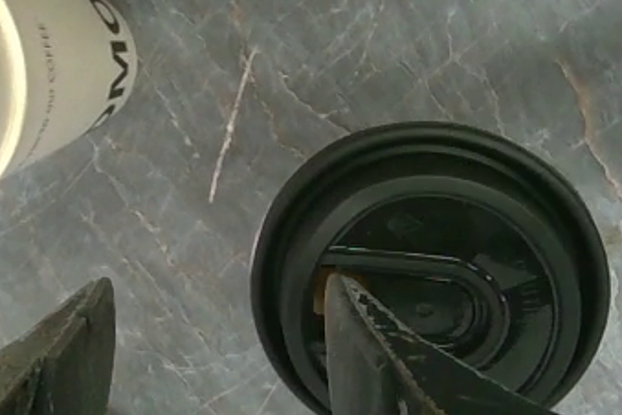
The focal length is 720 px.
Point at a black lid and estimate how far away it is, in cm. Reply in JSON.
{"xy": [457, 228], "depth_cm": 16.8}
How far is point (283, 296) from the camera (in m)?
0.18
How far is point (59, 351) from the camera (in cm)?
10.3
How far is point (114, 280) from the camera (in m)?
0.34
